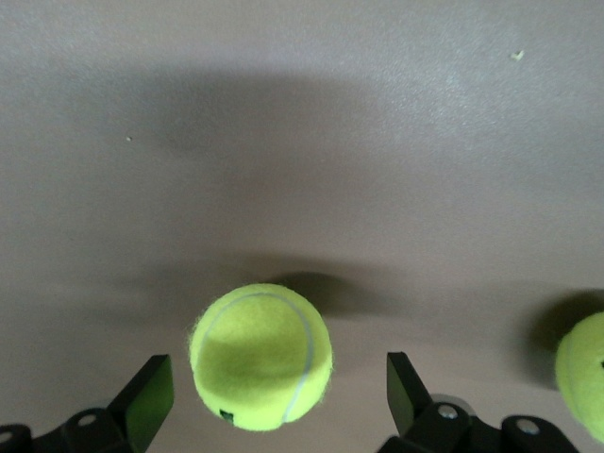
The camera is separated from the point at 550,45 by 15.3 cm.
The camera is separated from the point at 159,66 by 16.7 cm.
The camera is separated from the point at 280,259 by 19.5 cm.
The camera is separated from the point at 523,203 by 17.5 cm.
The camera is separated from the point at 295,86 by 16.6 cm.
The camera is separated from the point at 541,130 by 16.4 cm.
